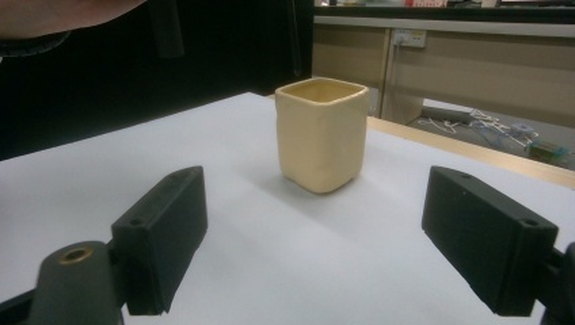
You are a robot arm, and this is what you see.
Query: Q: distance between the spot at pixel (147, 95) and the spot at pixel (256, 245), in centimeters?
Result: 70.4
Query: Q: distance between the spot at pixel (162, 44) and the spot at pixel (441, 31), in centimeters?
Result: 152.6
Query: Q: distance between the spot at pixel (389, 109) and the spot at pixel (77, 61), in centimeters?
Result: 153.2
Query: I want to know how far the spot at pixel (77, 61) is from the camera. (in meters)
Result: 0.675
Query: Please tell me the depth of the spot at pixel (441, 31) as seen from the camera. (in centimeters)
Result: 141.4
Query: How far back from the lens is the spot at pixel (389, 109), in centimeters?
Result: 174.7
